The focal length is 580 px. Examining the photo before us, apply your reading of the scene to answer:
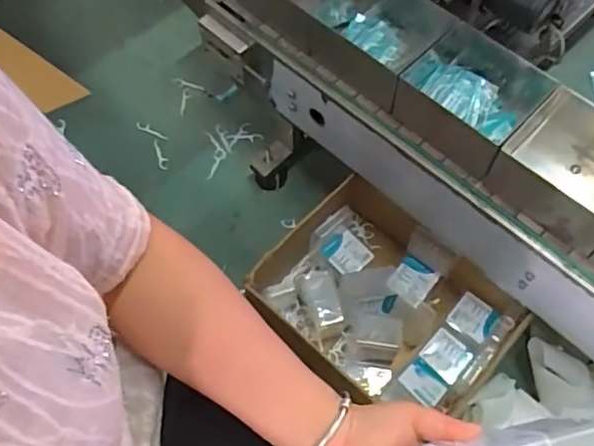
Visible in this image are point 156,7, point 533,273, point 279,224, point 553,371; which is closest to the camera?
point 533,273

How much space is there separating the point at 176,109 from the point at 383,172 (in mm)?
540

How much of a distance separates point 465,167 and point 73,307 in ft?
1.875

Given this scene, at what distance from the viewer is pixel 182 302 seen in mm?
402

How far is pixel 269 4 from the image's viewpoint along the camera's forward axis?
83.2cm

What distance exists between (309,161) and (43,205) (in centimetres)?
82.7

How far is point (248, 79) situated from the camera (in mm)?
939

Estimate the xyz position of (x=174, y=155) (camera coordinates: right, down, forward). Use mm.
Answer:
(-243, -134, 1157)

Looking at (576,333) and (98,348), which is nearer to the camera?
(98,348)

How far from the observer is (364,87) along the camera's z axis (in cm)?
79.7

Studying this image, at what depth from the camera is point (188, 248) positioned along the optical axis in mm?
435

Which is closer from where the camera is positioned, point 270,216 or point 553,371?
point 553,371

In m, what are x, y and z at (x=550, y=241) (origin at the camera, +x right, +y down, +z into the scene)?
(0.312, 0.023, 0.699)

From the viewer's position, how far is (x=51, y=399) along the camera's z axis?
0.877ft

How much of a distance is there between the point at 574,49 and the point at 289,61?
0.762m

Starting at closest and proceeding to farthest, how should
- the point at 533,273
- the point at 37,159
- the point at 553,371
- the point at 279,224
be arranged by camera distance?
the point at 37,159, the point at 533,273, the point at 553,371, the point at 279,224

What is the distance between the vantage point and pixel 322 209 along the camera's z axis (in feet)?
2.956

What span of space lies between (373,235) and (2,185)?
812 mm

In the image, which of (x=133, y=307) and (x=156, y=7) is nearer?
(x=133, y=307)

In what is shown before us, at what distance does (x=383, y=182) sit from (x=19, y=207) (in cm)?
65.5

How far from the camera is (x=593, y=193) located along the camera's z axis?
0.753 meters

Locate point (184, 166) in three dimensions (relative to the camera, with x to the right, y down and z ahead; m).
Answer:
(-0.219, -0.110, 1.136)

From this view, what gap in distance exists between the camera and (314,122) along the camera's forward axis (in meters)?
0.904
